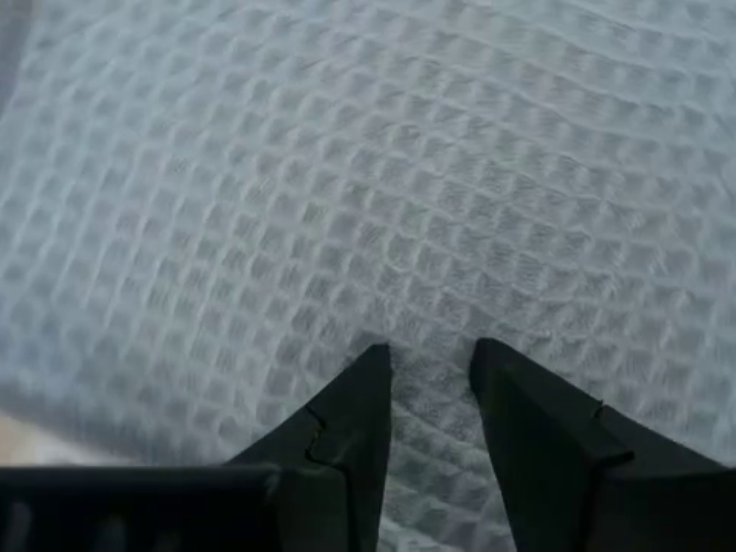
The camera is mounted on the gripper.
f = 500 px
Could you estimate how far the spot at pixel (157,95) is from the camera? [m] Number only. 0.113
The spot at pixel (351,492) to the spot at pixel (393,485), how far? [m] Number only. 0.046
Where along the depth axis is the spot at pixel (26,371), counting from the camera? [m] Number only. 0.118
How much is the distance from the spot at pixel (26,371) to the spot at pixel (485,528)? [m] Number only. 0.110
